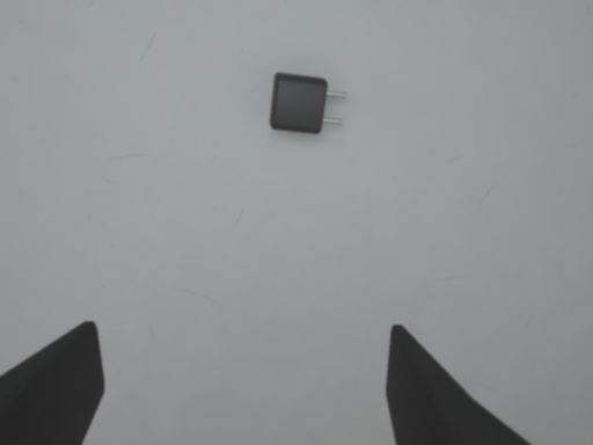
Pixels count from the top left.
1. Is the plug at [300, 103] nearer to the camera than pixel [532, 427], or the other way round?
the plug at [300, 103]
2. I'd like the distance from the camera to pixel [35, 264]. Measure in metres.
0.394 metres
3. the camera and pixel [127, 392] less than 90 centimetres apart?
yes
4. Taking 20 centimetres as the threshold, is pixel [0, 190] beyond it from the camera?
yes
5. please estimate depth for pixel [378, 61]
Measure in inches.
14.6 inches
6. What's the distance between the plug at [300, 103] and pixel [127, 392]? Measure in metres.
0.292 metres
